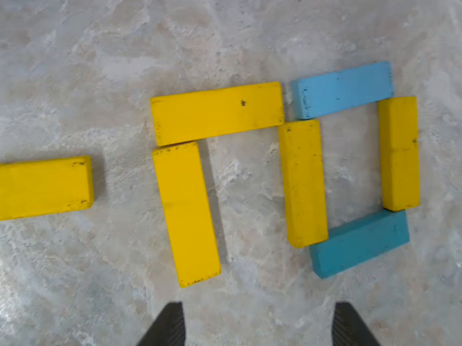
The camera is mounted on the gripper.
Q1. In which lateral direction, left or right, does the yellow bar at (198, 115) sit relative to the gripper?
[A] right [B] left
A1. [B]

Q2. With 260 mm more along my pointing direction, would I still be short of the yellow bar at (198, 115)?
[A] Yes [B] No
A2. [B]

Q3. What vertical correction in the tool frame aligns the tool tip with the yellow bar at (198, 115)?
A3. up: 5 mm

